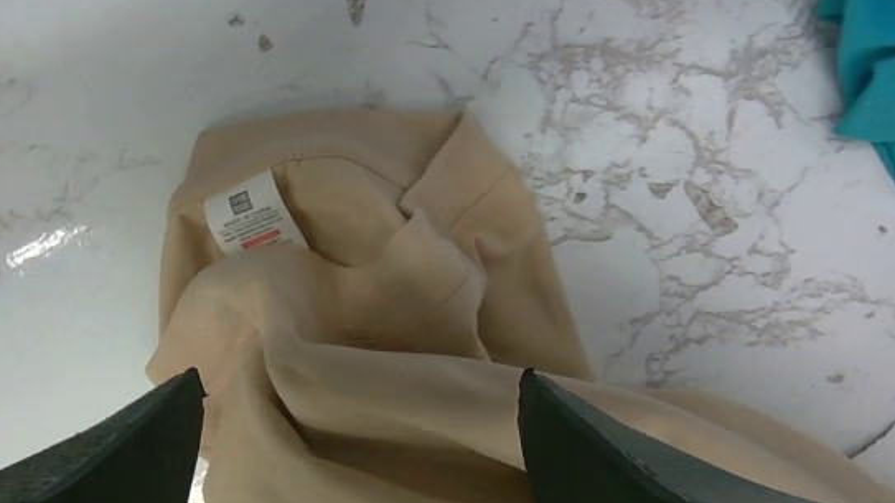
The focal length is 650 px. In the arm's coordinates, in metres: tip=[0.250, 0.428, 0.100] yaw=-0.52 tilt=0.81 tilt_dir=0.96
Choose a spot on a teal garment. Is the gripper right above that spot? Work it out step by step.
Teal garment: at (857, 0)
Spot straight below the gripper: (351, 376)
Gap right in the picture ≈ 0.167 m
Gap up in the picture ≈ 0.112 m
Picture right, in the arm's axes = (cos(yaw), sin(yaw)) = (cos(-0.52), sin(-0.52)) = (0.868, -0.497)
Picture up, in the arm's axes = (-sin(yaw), cos(yaw)) = (0.497, 0.868)
Move = gap right · picture right + gap up · picture up = 0.167 · (0.868, -0.497) + 0.112 · (0.497, 0.868) = (0.201, 0.014) m
New position = tip + move = (0.250, 0.428) + (0.201, 0.014) = (0.451, 0.442) m
Distance to move = √(0.201² + 0.014²) = 0.201 m
Lined up (within 0.02 m)? 0.201 ≥ 0.02, so no
